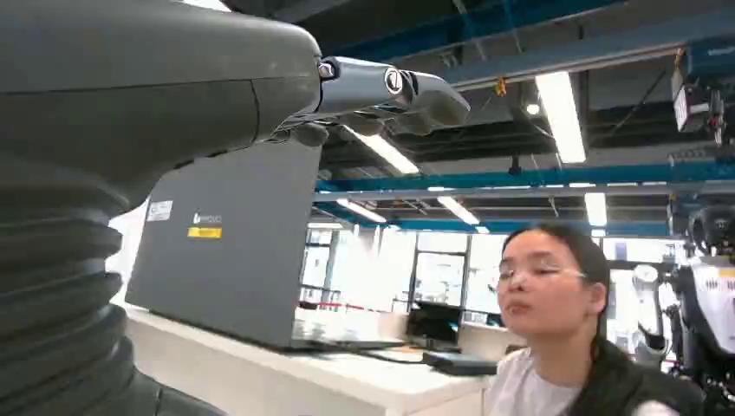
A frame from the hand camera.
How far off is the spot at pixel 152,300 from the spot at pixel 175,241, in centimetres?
9.4 centimetres
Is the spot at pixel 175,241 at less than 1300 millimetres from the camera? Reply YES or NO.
YES
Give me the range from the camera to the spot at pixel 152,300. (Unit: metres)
0.536 metres
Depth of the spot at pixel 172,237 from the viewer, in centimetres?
54.0 centimetres
